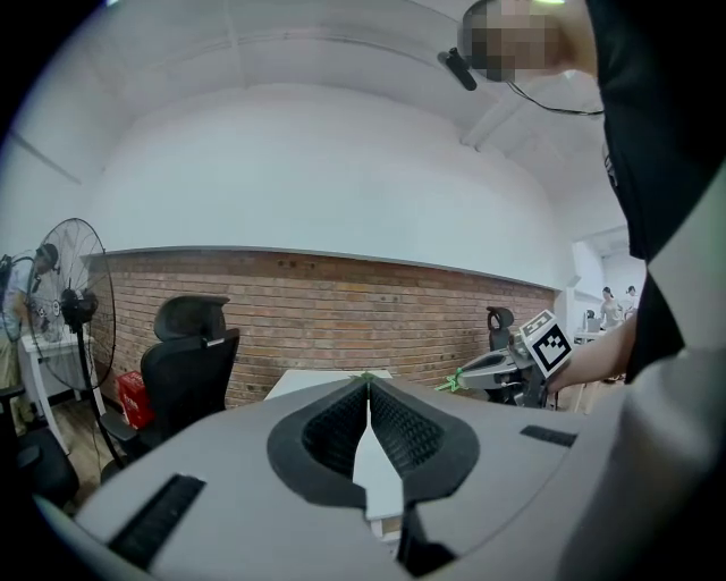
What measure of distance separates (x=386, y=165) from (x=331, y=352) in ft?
4.226

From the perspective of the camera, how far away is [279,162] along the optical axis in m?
0.860

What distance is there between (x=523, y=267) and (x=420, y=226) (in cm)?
119.5

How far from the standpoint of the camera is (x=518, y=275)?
4.117 feet

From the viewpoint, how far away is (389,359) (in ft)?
3.494

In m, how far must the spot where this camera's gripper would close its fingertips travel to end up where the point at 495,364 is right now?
0.259

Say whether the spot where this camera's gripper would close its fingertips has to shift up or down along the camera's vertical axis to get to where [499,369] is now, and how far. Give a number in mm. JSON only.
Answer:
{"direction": "down", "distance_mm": 72}

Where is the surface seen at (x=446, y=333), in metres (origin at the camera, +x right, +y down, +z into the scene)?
(0.596, 0.308, 1.178)

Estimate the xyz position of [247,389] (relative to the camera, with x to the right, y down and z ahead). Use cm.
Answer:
(-72.3, 60.5, 84.6)

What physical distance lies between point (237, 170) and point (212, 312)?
0.934 metres

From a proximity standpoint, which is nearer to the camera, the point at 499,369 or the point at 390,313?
the point at 499,369

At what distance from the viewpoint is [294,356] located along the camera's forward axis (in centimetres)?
93.4

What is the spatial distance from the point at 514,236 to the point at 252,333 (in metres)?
2.252

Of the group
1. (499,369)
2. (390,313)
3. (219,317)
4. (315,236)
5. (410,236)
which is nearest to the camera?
(499,369)

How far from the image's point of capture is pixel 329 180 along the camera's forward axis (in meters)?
0.924

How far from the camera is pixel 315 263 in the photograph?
3.302ft

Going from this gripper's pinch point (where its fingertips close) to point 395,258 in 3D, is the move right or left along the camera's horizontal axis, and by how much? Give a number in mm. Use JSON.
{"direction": "right", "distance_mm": 166}

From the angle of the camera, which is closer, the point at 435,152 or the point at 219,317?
the point at 219,317

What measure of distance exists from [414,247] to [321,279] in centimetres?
59.9

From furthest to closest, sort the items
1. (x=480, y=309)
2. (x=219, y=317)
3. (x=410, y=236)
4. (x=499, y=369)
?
(x=480, y=309), (x=410, y=236), (x=219, y=317), (x=499, y=369)

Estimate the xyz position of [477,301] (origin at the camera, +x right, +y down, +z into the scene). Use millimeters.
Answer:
(923, 81, 1274)

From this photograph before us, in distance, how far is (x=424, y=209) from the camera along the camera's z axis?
1057mm

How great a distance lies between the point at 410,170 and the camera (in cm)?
106.1

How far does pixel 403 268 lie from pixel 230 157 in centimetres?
141.2

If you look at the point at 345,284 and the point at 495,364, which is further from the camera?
the point at 345,284

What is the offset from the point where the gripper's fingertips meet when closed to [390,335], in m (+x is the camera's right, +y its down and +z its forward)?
(0.155, 0.230, 0.970)

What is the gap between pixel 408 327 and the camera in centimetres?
111.3
